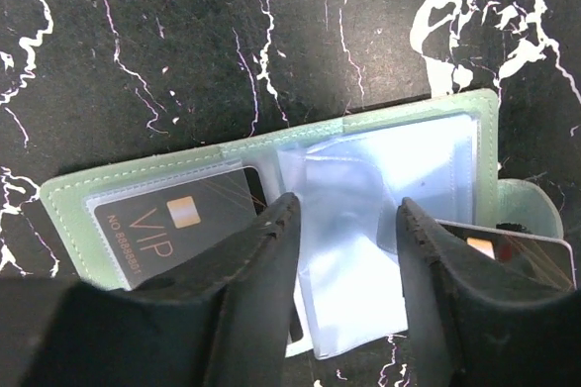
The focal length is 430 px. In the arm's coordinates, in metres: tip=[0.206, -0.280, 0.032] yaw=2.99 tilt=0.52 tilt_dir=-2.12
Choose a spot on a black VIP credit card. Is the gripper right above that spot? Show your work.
Black VIP credit card: at (164, 224)
Where the gripper would land: (340, 189)
Gap right in the picture ≈ -0.064 m
Gap up in the picture ≈ -0.010 m
Picture right, in the arm's axes = (cos(yaw), sin(yaw)) = (cos(2.99), sin(2.99)) = (-0.989, 0.151)
Picture up, in the arm's axes = (-sin(yaw), cos(yaw)) = (-0.151, -0.989)
Move = gap right × picture right + gap up × picture up = -0.064 × (-0.989, 0.151) + (-0.010) × (-0.151, -0.989) = (0.065, 0.000) m
New position = tip + move = (0.206, -0.280) + (0.065, 0.000) = (0.271, -0.280) m
Length of the move = √(0.065² + 0.000²) = 0.065 m
Lined up (within 0.02 m)? 0.065 ≥ 0.02, so no
